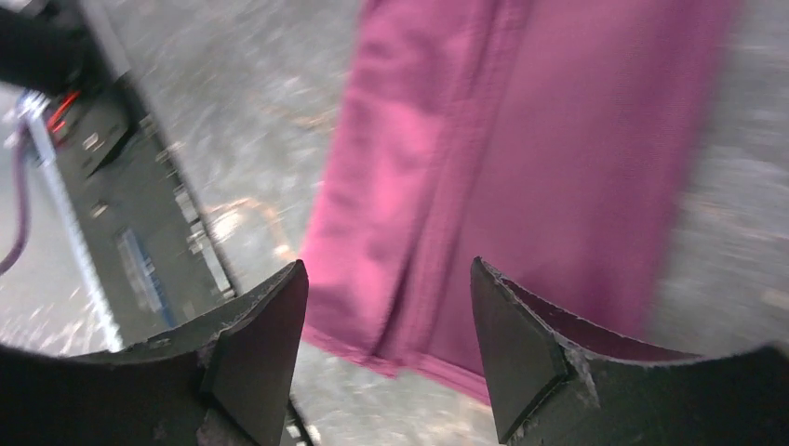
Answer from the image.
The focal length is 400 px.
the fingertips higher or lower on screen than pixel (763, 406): Higher.
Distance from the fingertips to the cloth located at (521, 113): 102 millimeters.
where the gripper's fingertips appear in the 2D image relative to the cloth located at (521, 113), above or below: Below.
